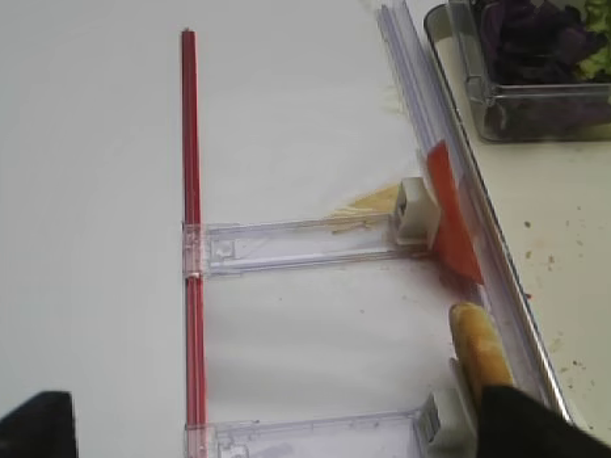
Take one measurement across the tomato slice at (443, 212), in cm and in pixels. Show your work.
Physical size ≈ 8.1 cm
Endpoints: (427, 153), (463, 284)
Size in the image = √((463 - 427)² + (284 - 153)²) = 136 px
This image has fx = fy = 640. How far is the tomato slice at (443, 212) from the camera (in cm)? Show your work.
Depth = focal length × physical size / size in the image = 640 × 8.1 / 136 = 38.1 cm
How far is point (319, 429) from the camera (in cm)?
34.1
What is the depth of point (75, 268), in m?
0.404
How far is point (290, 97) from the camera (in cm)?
48.2
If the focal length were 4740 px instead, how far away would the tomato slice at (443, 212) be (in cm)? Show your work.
Depth = focal length × physical size / size in the image = 4740 × 8.1 / 136 = 282.3 cm
